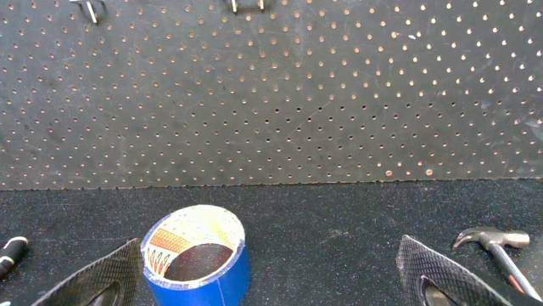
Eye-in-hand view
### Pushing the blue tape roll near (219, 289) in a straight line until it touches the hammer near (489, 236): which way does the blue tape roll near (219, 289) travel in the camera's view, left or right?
right

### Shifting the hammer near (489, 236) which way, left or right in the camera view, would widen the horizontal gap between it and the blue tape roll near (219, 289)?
right

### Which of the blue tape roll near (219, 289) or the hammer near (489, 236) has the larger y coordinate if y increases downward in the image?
the blue tape roll

